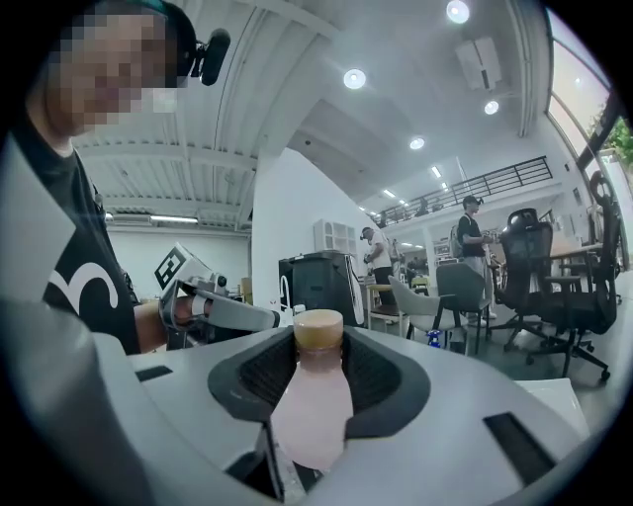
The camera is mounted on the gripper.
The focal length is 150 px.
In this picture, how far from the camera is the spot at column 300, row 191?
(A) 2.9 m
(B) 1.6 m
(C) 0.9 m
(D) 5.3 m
A
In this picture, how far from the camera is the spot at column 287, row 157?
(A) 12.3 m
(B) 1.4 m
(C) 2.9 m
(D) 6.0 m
C
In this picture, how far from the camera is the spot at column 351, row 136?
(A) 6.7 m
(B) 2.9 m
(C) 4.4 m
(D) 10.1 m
C
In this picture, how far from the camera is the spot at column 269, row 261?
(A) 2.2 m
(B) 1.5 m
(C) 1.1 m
B
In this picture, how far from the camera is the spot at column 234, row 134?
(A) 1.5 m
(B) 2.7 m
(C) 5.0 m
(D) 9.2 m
A
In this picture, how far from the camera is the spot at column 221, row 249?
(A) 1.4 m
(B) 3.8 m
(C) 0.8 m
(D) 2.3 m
B
